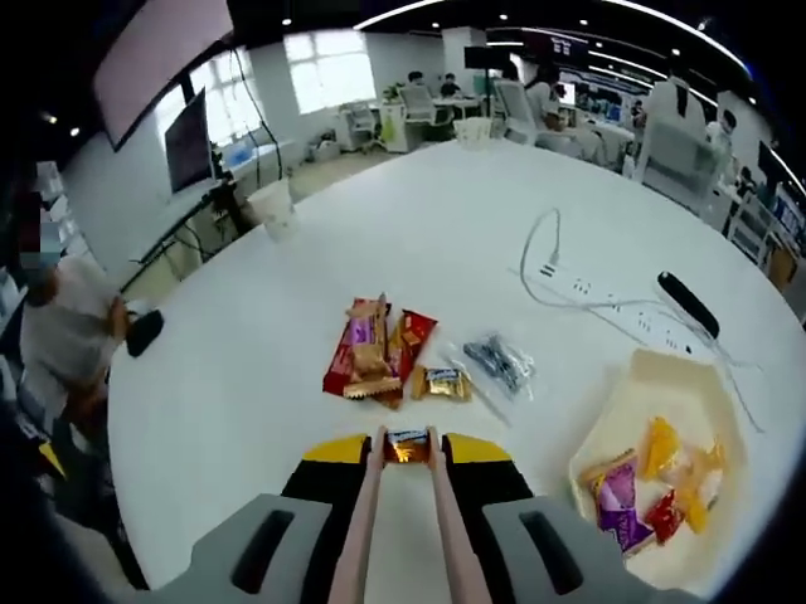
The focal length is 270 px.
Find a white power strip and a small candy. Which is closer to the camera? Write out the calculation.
White power strip: at (556, 282), depth ≈ 25.1 cm
Small candy: at (446, 383), depth ≈ 19.0 cm
Depths: 19.0 < 25.1
Closer to the camera: small candy
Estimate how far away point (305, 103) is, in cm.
323.4
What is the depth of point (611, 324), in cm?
20.5
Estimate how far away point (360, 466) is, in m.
0.08
